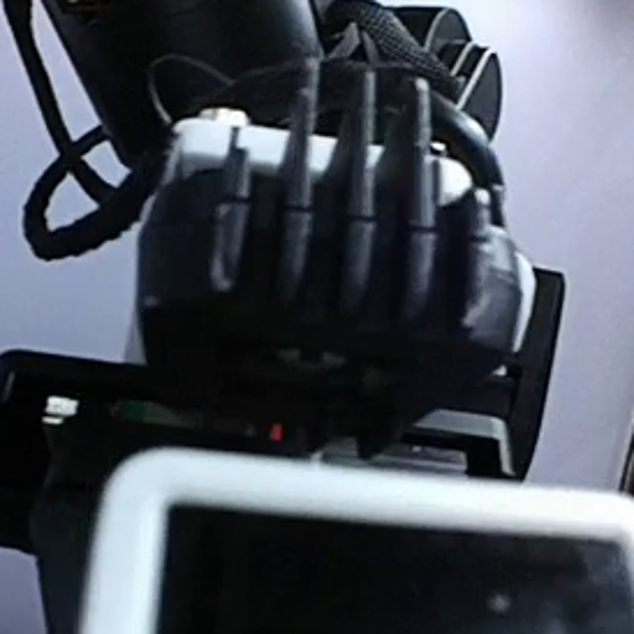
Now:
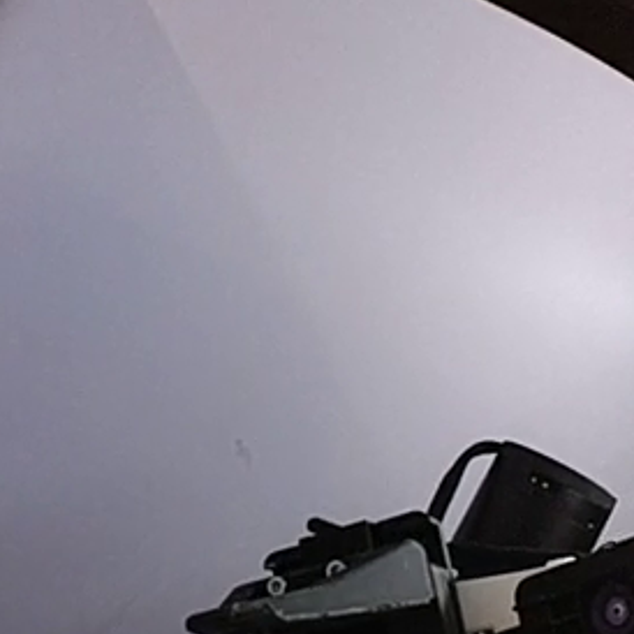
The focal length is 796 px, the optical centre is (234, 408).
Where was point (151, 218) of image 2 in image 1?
out of view
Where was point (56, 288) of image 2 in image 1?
out of view
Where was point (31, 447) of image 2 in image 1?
out of view
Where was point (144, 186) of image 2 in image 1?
out of view
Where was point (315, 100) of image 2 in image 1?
out of view
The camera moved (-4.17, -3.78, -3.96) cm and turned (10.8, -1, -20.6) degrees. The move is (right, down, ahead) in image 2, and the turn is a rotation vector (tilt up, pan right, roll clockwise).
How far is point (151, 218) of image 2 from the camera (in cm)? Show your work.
In image 1: out of view, so can't triangulate
Depth by eye ≈ 80.1 cm
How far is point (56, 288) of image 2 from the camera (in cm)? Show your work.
In image 1: out of view, so can't triangulate
Depth by eye ≈ 81.6 cm
